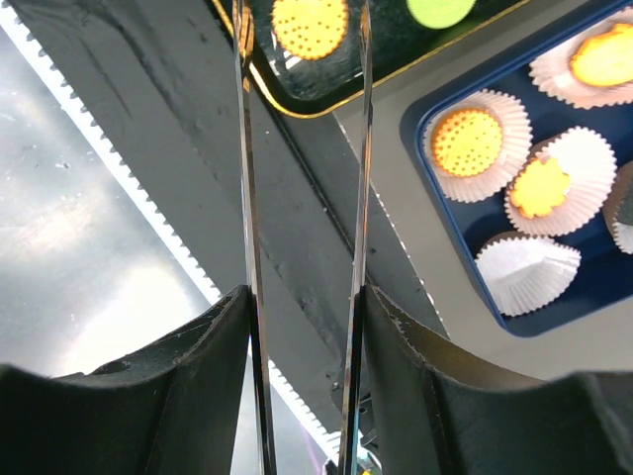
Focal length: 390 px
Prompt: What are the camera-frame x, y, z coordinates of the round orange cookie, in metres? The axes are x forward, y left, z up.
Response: (0.246, 0.005, 0.138)

